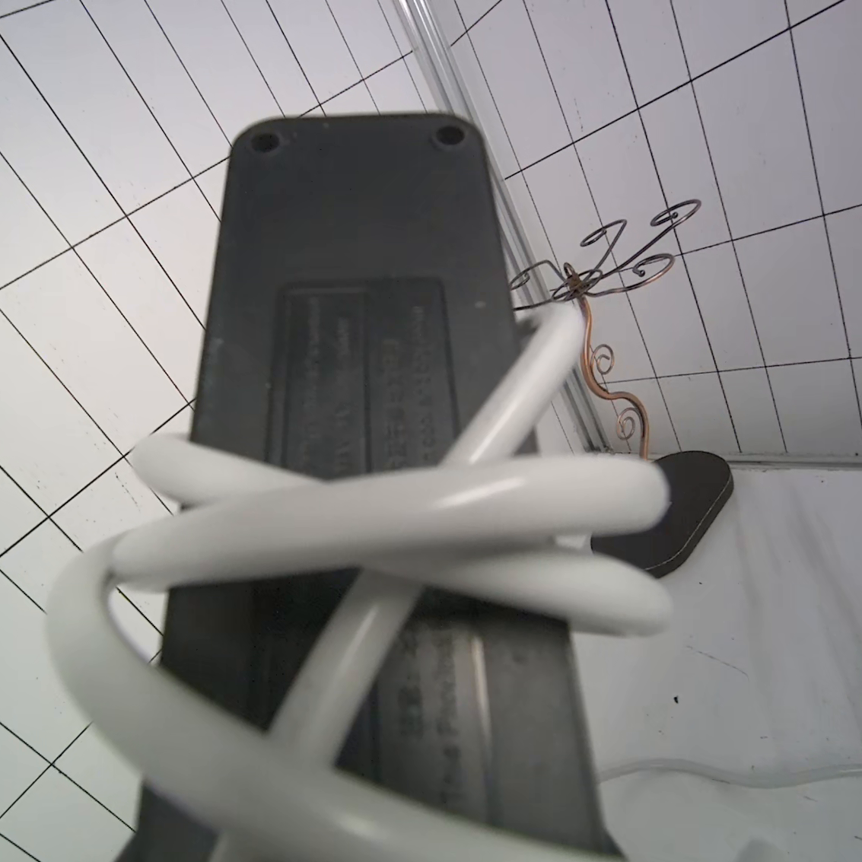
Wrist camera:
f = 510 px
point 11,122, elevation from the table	68.9 cm
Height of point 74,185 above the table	63.2 cm
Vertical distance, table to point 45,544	41.6 cm
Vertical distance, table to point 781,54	39.6 cm
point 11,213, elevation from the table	63.4 cm
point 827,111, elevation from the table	33.7 cm
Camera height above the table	50.5 cm
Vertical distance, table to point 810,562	0.0 cm
